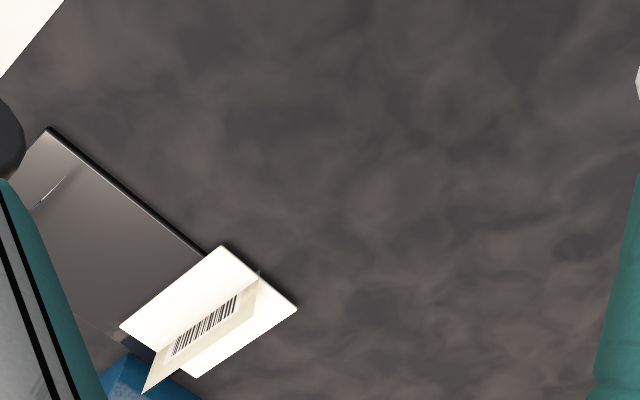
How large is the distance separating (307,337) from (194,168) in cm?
19.2

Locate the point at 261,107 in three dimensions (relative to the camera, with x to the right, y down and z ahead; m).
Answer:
(-0.040, -0.064, 0.316)

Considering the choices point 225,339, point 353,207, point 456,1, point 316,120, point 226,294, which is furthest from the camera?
point 225,339

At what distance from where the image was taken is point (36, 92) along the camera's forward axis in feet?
1.010

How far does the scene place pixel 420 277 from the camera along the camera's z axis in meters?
0.392

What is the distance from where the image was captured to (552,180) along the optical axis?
34.8 cm

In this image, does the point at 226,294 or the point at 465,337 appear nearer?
the point at 226,294

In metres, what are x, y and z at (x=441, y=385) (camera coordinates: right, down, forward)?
(0.122, 0.186, 0.461)

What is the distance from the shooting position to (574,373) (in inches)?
17.94

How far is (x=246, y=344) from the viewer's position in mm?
411

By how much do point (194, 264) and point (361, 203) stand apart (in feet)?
0.471

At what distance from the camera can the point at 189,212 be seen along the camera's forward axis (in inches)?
14.02

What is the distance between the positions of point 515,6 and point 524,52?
30 mm

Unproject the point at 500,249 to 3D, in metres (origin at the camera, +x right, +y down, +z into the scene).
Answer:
(0.149, 0.041, 0.379)

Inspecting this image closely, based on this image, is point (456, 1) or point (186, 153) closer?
point (456, 1)

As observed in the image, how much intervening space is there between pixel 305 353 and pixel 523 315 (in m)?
0.203

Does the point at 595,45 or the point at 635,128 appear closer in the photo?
the point at 595,45

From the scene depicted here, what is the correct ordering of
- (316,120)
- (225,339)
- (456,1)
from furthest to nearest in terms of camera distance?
(225,339) > (316,120) > (456,1)

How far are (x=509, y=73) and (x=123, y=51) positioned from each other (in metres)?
0.254

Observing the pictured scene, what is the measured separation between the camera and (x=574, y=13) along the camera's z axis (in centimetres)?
28.9

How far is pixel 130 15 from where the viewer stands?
0.285 m

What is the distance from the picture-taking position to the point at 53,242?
0.358 meters

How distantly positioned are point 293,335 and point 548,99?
0.287 metres
